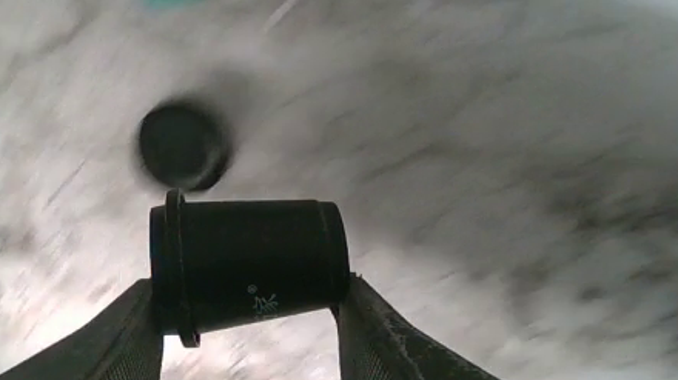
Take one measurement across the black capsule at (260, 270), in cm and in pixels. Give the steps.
Physical size ~ 4.6 cm
Edges: (151, 270), (349, 270)
Size in the image = 349 - 151 = 198 px
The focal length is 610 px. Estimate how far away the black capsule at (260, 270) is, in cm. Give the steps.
Depth = focal length * physical size / size in the image = 610 * 4.6 / 198 = 14.2 cm
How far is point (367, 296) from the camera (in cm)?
12.7
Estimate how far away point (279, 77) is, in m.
0.234
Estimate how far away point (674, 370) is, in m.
0.246
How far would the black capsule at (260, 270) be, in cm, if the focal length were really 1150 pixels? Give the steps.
Depth = focal length * physical size / size in the image = 1150 * 4.6 / 198 = 26.7 cm
